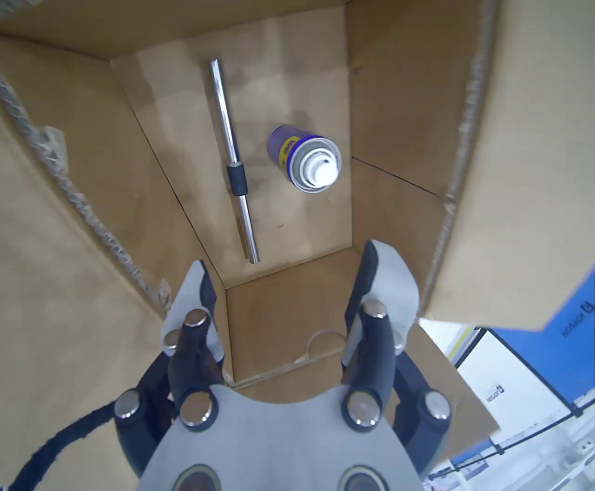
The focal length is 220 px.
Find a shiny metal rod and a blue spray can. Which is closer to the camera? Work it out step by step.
Shiny metal rod: at (232, 158), depth: about 24.2 cm
Blue spray can: at (306, 160), depth: about 17.3 cm
Compare the depths: 17.3 < 24.2
Answer: blue spray can
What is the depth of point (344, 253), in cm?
36.0
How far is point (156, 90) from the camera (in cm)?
19.9
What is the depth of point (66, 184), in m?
0.098
